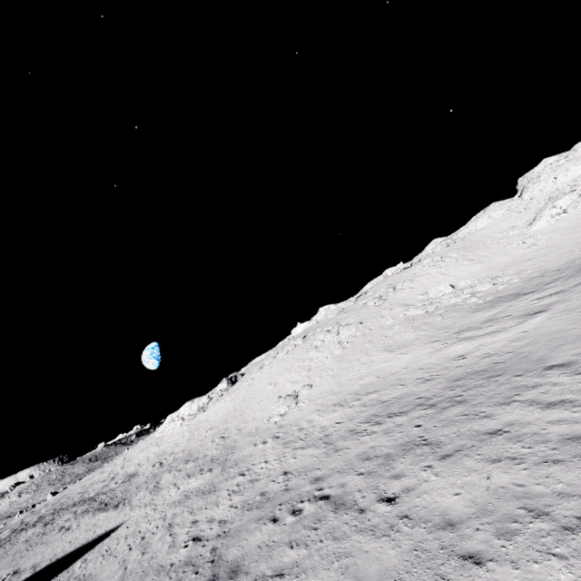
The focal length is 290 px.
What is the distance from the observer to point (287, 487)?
13.8 m

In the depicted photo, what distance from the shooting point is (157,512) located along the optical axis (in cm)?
1930

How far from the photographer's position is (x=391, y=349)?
2684 centimetres

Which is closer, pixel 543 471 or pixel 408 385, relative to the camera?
pixel 543 471

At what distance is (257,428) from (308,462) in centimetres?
1170

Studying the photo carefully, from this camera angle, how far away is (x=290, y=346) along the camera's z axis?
44000 millimetres

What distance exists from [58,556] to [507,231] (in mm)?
58548

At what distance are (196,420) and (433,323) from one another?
32.9 metres

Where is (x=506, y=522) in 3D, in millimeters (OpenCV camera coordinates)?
(4894, 5265, 6594)

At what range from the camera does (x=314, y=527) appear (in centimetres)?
981

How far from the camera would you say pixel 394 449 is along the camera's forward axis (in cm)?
1199

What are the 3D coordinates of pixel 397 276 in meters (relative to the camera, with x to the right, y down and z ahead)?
(18.04, -2.38, 49.12)

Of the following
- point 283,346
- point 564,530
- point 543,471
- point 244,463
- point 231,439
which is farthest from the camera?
point 283,346

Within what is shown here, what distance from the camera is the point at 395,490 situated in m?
9.54

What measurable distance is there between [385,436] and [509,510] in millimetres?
6983

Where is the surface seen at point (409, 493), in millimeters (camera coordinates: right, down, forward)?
(3727, 6335, 9070)

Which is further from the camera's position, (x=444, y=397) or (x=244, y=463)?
(x=244, y=463)

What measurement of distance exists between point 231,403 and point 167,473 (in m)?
12.3

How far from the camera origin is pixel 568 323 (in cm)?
1465

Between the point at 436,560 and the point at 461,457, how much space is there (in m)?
3.71

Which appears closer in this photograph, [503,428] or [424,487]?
[424,487]

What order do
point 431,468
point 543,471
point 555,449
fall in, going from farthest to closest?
1. point 431,468
2. point 555,449
3. point 543,471

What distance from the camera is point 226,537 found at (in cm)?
1227
